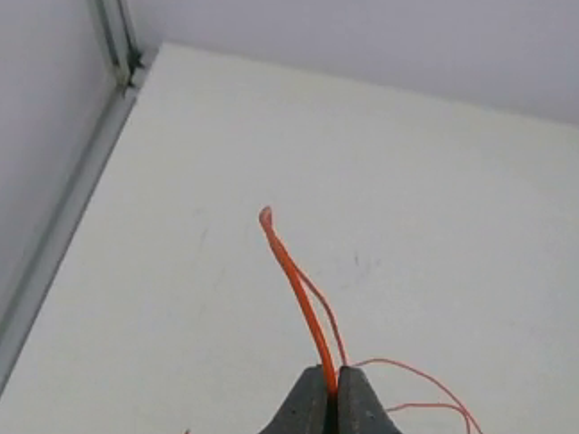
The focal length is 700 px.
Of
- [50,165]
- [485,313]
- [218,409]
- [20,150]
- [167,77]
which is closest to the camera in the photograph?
[218,409]

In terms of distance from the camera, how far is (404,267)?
663 mm

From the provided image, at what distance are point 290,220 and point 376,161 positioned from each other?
0.384 ft

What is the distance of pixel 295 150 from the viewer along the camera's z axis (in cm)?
74.6

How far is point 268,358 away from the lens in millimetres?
608

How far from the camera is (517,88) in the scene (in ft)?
2.475

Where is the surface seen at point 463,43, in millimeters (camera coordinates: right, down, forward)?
(174, -176, 728)

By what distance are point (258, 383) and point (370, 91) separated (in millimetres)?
365

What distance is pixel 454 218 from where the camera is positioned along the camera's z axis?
696 mm

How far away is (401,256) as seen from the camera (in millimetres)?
670

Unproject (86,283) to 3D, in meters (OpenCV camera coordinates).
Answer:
(-0.191, 0.063, 0.652)

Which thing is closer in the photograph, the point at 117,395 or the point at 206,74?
the point at 117,395

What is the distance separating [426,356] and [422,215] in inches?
6.06

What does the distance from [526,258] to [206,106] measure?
0.375 m

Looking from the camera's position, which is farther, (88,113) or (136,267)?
(88,113)

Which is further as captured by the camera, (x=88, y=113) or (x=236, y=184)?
(x=88, y=113)

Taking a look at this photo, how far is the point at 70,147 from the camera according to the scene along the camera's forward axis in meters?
0.780

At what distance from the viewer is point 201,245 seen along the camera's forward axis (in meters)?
0.676

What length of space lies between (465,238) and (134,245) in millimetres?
320

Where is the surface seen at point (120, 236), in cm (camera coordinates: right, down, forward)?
(-16.6, 2.1, 68.3)

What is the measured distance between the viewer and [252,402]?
0.584m

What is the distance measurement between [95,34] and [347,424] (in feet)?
2.516

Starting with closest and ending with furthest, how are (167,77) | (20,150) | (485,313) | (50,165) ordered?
(485,313), (20,150), (50,165), (167,77)
